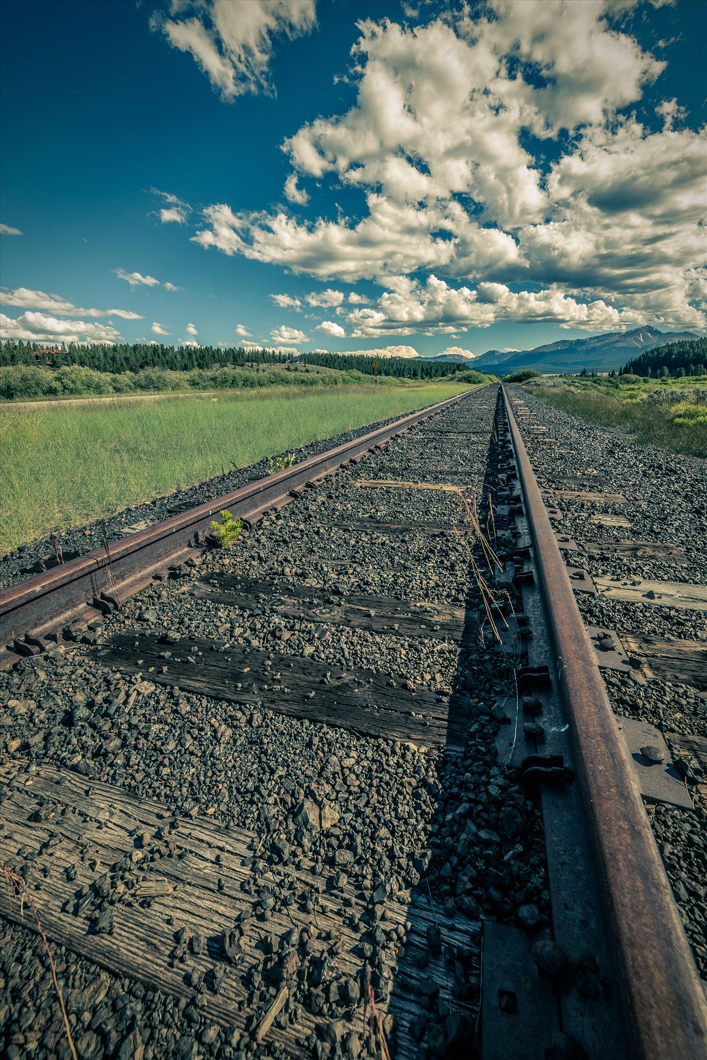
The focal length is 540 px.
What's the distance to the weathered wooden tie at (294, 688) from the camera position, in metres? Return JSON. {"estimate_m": 1.66}
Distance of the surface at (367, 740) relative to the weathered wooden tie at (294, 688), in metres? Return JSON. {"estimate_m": 0.27}
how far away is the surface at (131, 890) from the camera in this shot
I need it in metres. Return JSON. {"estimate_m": 1.58}
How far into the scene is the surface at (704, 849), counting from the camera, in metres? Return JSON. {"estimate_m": 1.59}
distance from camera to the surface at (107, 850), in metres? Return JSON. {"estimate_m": 1.59}
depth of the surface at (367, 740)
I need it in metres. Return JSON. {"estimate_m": 1.63}
